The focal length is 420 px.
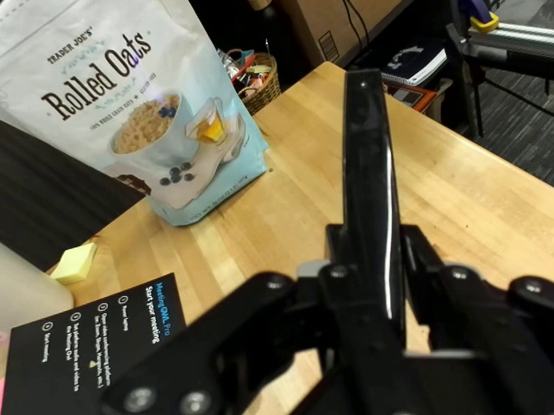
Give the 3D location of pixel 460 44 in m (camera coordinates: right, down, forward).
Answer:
(0.301, -0.267, 0.679)

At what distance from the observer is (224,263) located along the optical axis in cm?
46.0

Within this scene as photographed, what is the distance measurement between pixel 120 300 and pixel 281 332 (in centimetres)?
39.3

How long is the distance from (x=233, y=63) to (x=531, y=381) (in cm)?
104.6

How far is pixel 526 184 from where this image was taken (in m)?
0.36

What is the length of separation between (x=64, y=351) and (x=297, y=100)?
0.40 meters

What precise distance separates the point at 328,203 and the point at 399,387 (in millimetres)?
376

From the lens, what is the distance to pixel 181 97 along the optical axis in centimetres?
42.1

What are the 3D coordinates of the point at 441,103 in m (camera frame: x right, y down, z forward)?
(0.568, -0.361, 1.435)

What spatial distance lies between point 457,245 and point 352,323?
0.958ft

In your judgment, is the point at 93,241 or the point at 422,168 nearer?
the point at 422,168

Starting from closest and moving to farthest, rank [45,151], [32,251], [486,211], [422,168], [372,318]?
[372,318]
[486,211]
[422,168]
[45,151]
[32,251]

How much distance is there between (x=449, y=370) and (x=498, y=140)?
5.778 feet

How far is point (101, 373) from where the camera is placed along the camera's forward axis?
40.7 centimetres

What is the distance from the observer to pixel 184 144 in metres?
0.44

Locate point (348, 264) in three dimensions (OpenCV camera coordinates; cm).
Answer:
(2.3, 1.8, 13.1)

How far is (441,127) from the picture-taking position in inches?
17.29

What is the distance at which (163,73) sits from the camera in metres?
0.40

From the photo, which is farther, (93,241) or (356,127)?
(93,241)

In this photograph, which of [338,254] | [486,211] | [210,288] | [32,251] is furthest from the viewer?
[32,251]

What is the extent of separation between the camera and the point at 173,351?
0.09m

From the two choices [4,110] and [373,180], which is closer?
[373,180]

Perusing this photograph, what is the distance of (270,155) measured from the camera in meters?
0.54
